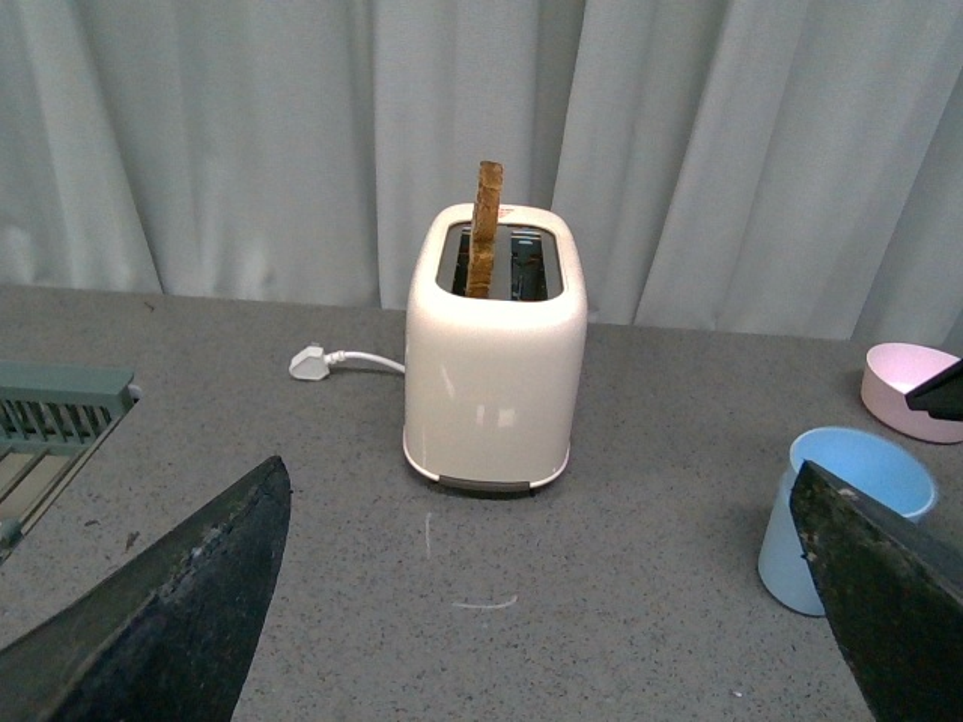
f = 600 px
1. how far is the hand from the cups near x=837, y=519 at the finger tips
I estimate 4.6 centimeters.
